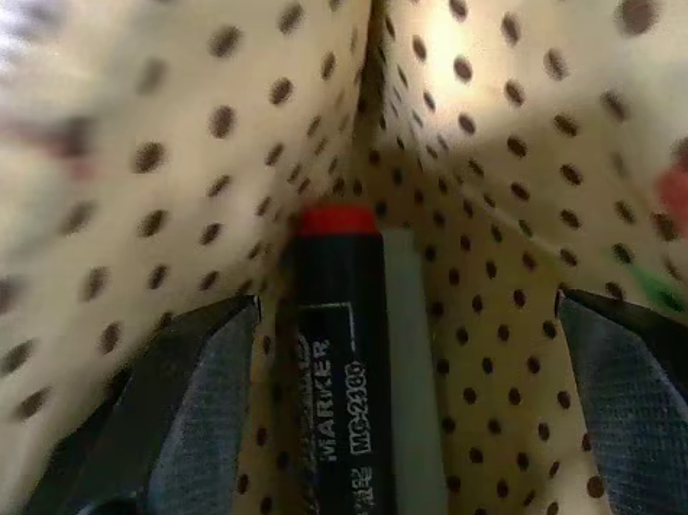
Q: For this image, is the camera closer to pixel (207, 171) or not, when compared with pixel (681, 49)? True or false?
A: False
Q: Which is nearest the camera out of pixel (168, 359) and pixel (304, 462)?
A: Pixel (168, 359)
Q: What depth would a depth sensor at the camera report for pixel (86, 213)?
A: Approximately 6.3 centimeters
Q: Pixel (368, 323) further away than pixel (561, 123)? True or false?
A: True
Q: Could you work out the distance between pixel (86, 213) and pixel (681, 49)?
A: Approximately 6.5 centimeters
